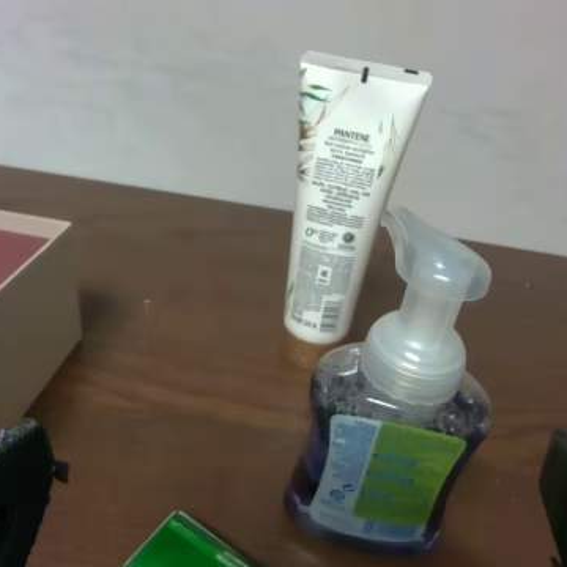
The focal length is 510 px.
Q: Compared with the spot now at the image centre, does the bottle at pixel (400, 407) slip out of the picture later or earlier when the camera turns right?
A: later
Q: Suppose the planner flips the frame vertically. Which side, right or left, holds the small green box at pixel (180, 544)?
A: left
